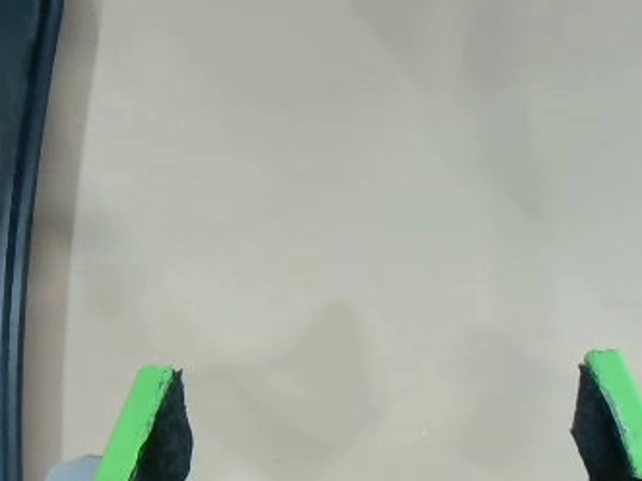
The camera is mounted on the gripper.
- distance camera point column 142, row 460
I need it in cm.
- 11.2 cm
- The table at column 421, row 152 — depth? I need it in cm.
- 26.6 cm
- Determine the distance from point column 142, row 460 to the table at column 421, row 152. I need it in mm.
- 183 mm
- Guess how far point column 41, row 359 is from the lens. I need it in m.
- 0.263 m
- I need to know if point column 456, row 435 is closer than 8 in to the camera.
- No
